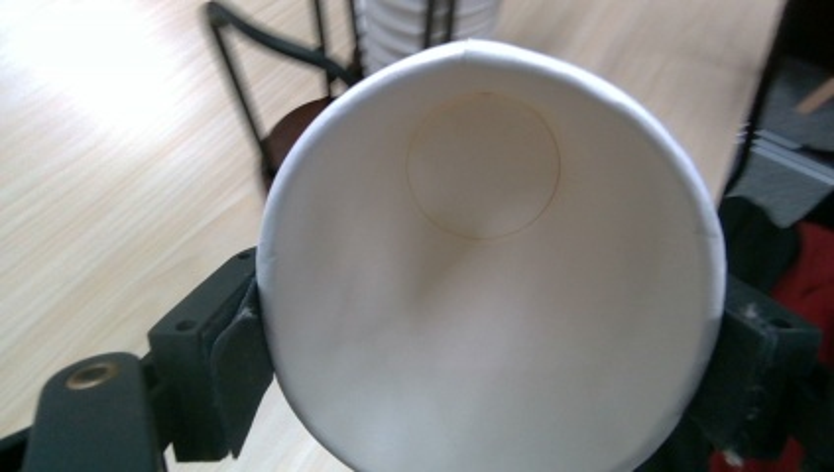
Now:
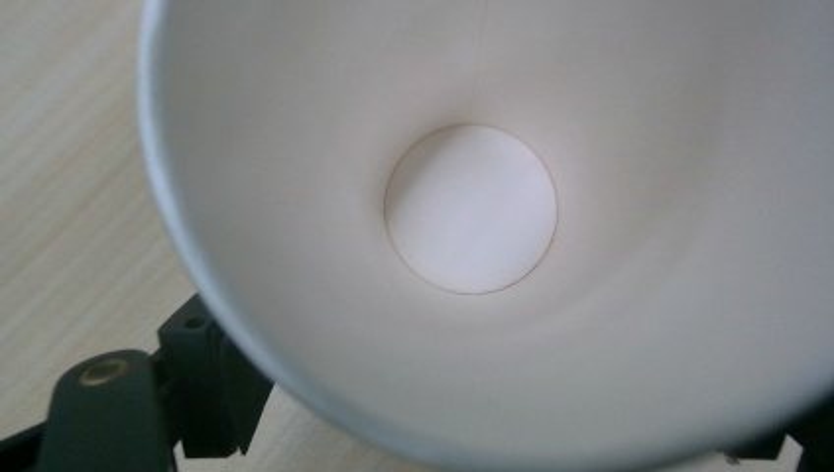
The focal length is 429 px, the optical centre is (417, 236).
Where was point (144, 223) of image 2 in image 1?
out of view
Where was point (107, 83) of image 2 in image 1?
out of view
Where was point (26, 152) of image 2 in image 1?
out of view
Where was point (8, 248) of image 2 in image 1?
out of view
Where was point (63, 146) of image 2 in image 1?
out of view
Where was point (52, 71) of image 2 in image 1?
out of view
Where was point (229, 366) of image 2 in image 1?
on the gripper
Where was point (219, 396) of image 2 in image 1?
on the gripper
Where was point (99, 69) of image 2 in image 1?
out of view
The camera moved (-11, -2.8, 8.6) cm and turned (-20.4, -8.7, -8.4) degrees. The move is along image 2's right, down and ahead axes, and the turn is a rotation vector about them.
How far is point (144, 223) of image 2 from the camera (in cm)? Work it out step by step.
Match in image 1: out of view, so can't triangulate
Depth by eye ≈ 15.4 cm
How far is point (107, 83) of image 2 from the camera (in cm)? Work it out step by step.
Match in image 1: out of view, so can't triangulate
Depth by eye ≈ 15.9 cm
